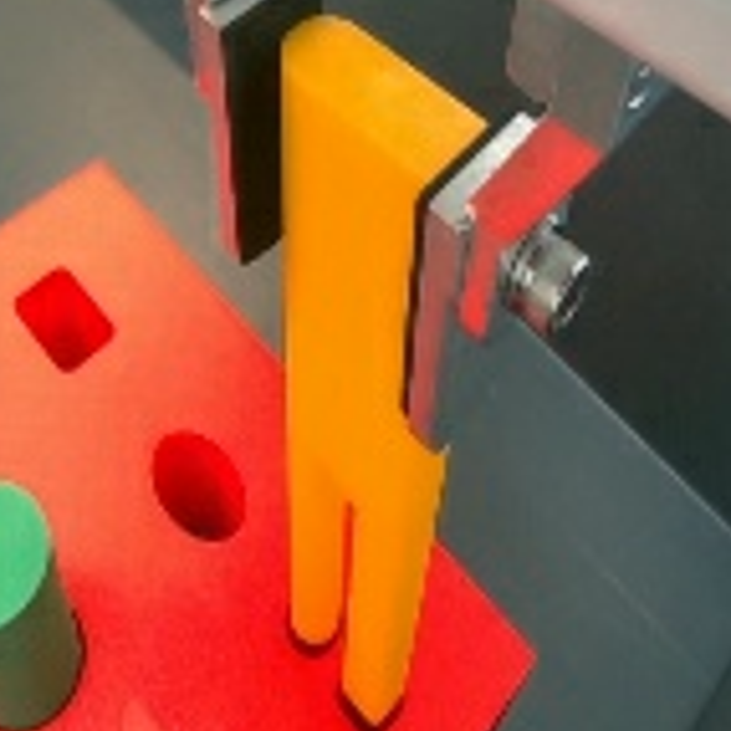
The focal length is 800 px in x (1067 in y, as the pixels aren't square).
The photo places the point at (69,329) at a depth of 32.0 cm.
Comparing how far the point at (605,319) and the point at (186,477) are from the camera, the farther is the point at (605,319).
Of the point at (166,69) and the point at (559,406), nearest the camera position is the point at (559,406).
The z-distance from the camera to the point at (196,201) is 40.1 cm.
